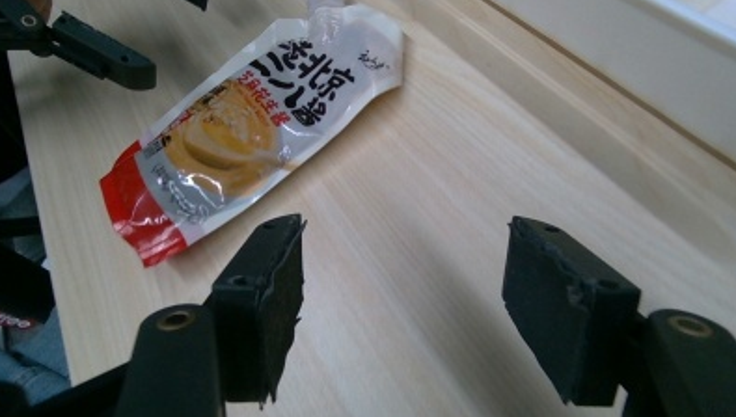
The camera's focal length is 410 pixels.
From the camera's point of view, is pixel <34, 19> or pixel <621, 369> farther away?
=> Pixel <34, 19>
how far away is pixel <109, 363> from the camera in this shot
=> 7.1 inches
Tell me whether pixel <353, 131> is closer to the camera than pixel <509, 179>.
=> No
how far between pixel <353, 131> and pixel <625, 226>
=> 4.6 inches
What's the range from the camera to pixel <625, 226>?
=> 5.5 inches
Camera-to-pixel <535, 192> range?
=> 6.0 inches
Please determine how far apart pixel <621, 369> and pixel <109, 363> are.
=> 7.9 inches
